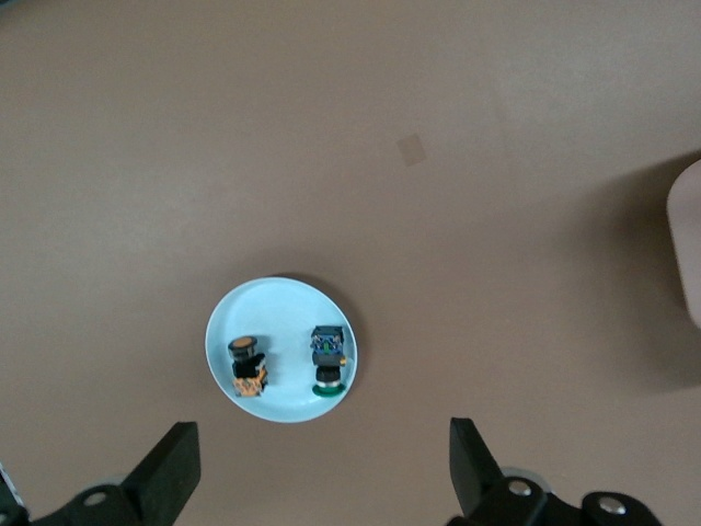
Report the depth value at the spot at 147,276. 52.5 centimetres.
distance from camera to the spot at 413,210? 47.1 centimetres.
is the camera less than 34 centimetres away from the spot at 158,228 Nope.
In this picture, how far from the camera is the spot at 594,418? 49.9 centimetres.
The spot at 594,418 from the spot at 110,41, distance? 70.4 centimetres.
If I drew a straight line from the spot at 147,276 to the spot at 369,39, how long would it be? 37.9 centimetres.
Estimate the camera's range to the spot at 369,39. 43.9 centimetres.
